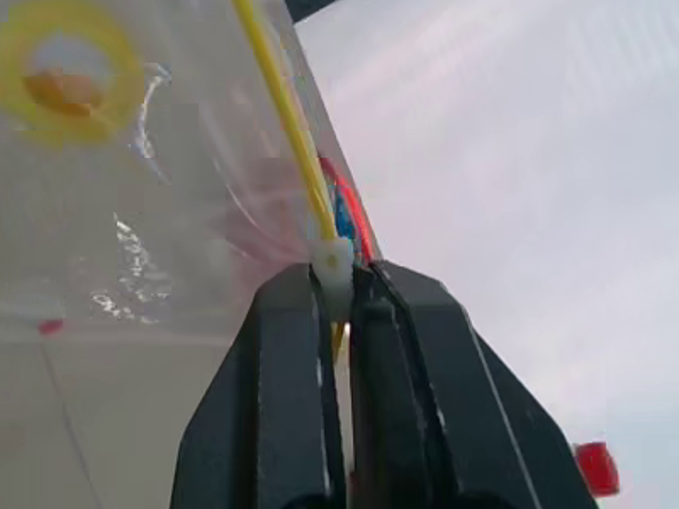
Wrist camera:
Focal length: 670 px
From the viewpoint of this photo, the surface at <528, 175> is seventy-four centimetres away.
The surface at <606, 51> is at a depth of seventy-one centimetres.
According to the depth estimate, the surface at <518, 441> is seven centimetres from the camera.
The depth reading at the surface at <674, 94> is sixty-eight centimetres.
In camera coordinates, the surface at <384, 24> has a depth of eighty centimetres.
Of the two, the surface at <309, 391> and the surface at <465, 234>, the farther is the surface at <465, 234>.
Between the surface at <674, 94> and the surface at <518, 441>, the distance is seventy-one centimetres.
